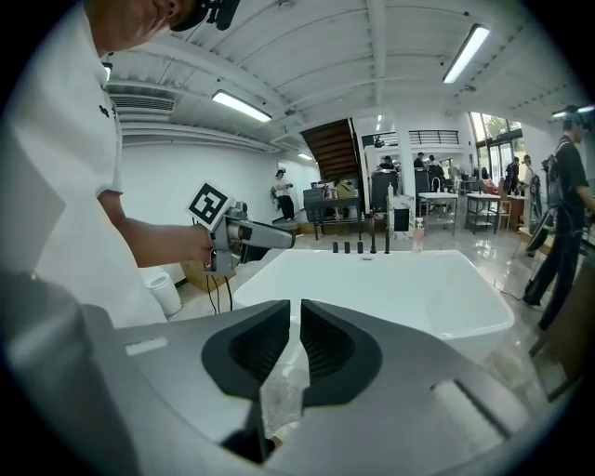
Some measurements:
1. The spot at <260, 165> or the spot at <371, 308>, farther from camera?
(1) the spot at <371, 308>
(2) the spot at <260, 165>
2
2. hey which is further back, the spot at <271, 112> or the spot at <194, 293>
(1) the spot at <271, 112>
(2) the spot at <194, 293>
1
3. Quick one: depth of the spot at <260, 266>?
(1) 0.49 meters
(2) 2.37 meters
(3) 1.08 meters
2
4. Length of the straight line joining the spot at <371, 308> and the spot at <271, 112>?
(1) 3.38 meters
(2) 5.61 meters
1
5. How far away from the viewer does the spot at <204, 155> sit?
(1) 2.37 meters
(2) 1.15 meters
1
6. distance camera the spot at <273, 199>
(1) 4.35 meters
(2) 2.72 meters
1
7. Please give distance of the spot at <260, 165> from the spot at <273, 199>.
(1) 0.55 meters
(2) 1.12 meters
2
